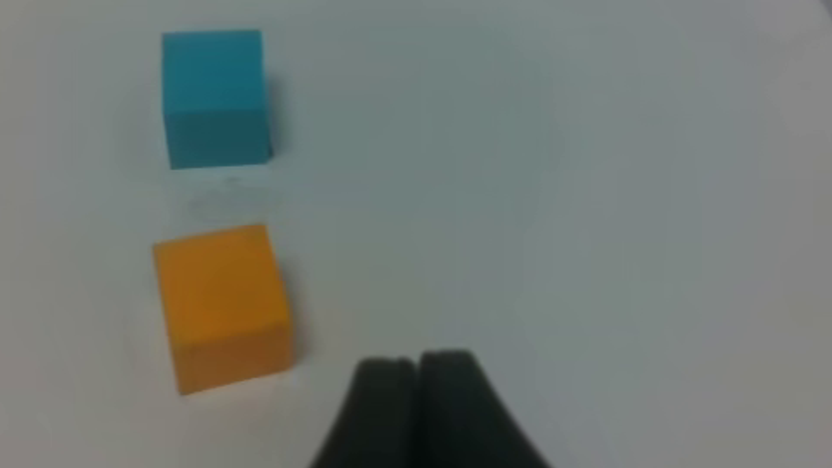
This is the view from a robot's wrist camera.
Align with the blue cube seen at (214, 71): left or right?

left

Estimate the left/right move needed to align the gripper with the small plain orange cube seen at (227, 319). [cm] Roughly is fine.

left: 4 cm

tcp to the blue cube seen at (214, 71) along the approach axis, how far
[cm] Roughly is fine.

30 cm

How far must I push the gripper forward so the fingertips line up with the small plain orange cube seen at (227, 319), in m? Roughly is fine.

0.20 m

